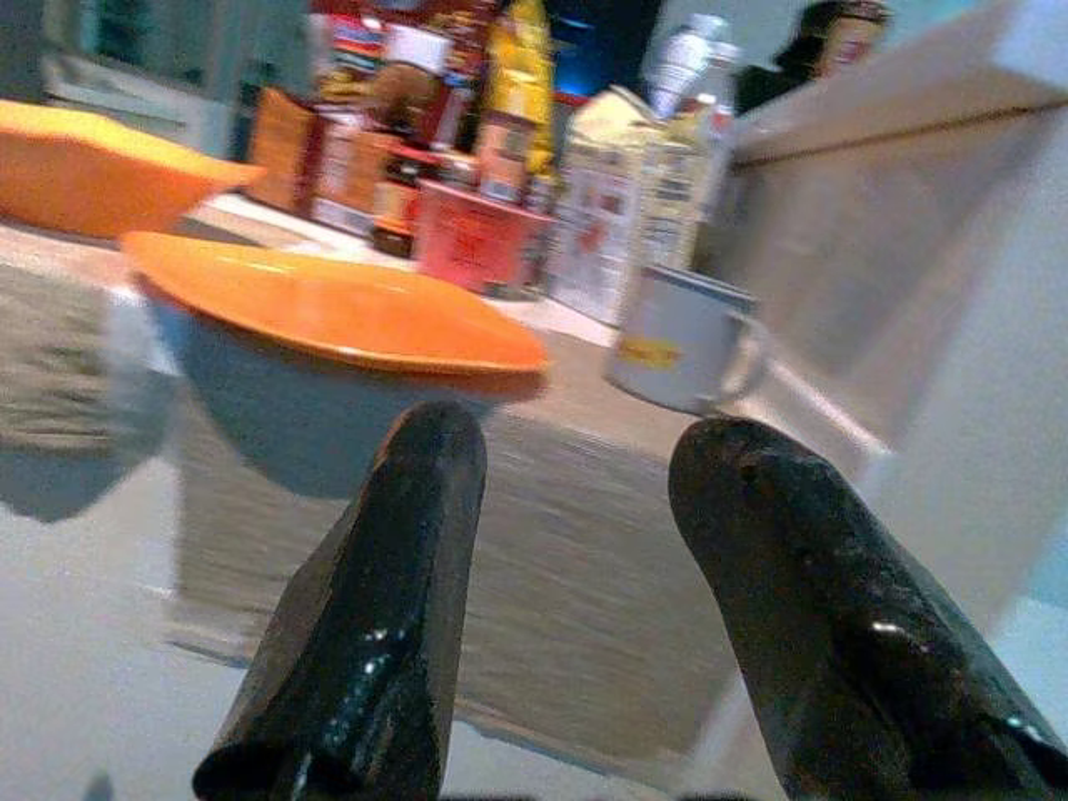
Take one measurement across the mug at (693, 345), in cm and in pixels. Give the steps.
Real size: about 7.9 cm
Edges: (673, 407), (715, 281)
Size in the image = sqrt((715 - 673)^2 + (407 - 281)^2) = 133 px
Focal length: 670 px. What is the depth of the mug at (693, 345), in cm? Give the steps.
Depth = focal length * real size / size in the image = 670 * 7.9 / 133 = 39.8 cm
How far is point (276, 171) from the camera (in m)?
0.73
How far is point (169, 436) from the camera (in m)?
0.35
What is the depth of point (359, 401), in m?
0.33
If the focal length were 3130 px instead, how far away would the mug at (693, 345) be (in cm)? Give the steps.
Depth = focal length * real size / size in the image = 3130 * 7.9 / 133 = 185.9 cm
